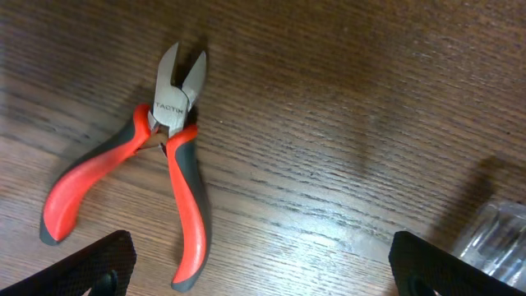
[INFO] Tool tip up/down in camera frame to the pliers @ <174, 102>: Up.
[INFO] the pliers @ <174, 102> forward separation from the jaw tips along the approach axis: 2.4 cm.
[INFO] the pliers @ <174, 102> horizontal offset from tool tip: Left: 3.2 cm.
